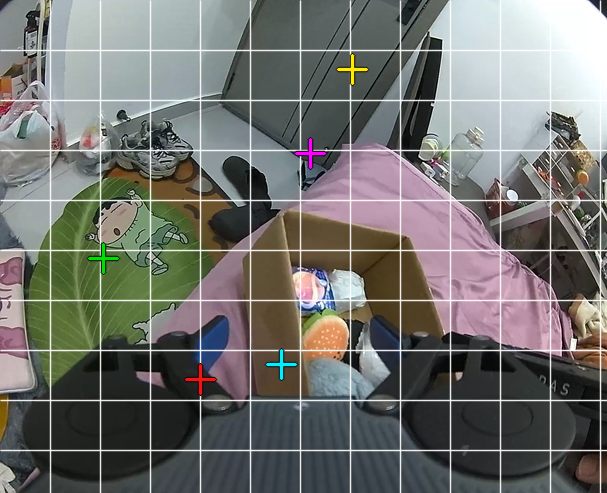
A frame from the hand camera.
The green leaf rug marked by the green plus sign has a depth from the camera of 26.2 in.
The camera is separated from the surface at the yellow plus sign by 40.4 in.
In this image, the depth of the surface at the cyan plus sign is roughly 7.5 in.
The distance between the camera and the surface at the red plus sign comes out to 2.7 in.
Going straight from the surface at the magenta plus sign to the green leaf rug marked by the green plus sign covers 41.9 in.
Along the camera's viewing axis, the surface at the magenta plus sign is 53.8 in out.
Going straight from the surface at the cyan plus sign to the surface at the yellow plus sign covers 48.5 in.
